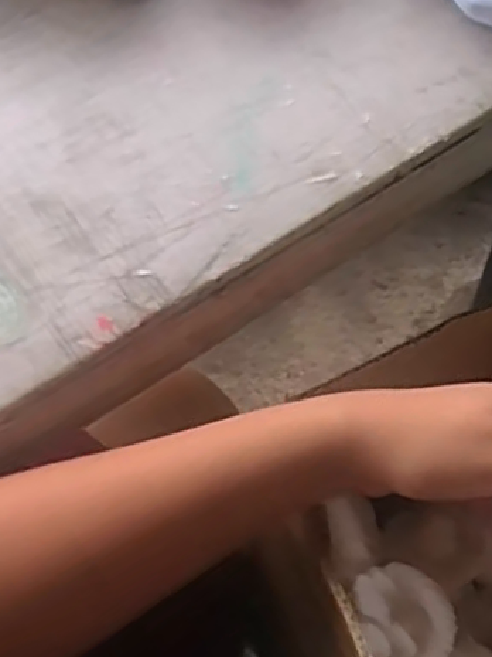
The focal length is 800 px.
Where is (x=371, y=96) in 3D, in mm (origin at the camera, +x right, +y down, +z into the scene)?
(61, -112, 390)

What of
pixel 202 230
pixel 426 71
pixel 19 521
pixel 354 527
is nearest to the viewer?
pixel 19 521

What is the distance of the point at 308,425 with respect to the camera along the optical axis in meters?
0.321

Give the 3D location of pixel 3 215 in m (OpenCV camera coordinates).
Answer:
(-0.106, -0.049, 0.366)

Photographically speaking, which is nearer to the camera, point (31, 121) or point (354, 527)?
point (31, 121)

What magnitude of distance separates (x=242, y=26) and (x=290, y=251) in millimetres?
132

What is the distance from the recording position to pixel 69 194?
370 millimetres

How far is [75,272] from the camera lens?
35.3cm

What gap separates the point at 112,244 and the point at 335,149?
11.2 cm

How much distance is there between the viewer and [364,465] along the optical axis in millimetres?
318

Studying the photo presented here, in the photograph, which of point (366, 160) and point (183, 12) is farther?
point (183, 12)

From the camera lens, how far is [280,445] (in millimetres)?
322

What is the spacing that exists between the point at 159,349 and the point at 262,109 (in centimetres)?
12.7

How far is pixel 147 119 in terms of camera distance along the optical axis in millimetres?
389

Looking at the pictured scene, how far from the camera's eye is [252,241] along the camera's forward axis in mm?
357

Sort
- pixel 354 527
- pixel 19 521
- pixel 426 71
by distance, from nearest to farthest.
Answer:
pixel 19 521
pixel 426 71
pixel 354 527

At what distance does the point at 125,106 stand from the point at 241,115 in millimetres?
56

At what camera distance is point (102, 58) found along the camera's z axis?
0.409 metres

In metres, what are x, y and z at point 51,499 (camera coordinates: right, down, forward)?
(-0.075, 0.067, 0.318)

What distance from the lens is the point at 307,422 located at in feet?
1.053

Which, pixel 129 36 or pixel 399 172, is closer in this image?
pixel 399 172

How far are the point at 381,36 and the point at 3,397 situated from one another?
25.6 cm

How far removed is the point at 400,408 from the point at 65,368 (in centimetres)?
13.8
